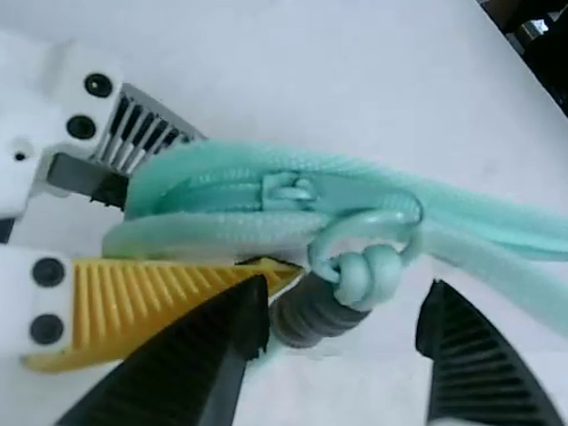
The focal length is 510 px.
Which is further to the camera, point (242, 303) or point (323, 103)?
point (323, 103)

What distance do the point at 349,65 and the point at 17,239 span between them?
0.883 feet

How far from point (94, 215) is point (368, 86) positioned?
23.0cm

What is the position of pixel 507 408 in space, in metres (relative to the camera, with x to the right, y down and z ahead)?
(0.038, 0.033, 0.086)

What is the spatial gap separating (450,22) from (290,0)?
0.155m

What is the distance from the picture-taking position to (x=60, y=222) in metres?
0.293

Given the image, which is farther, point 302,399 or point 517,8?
point 517,8

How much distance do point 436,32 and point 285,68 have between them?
0.160m

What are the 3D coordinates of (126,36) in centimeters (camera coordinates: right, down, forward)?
(-10.9, -12.3, 36.1)

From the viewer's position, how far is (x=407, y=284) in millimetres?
339

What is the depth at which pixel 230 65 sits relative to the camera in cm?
37.6

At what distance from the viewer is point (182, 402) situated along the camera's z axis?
3.61 inches

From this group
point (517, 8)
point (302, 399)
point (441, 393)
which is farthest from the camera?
point (517, 8)

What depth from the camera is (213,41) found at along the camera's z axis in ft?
1.250

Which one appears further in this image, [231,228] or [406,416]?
[406,416]

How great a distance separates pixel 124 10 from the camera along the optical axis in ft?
1.213

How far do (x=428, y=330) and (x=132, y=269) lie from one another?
0.230 ft

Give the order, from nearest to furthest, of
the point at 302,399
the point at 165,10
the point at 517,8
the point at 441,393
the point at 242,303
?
1. the point at 441,393
2. the point at 242,303
3. the point at 302,399
4. the point at 165,10
5. the point at 517,8

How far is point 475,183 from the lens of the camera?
0.395 meters

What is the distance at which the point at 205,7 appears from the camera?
0.392 meters

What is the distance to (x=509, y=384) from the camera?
9.2cm

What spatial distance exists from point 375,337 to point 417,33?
27.6cm

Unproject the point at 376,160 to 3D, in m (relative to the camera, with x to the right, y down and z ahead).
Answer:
(0.069, -0.039, 0.377)
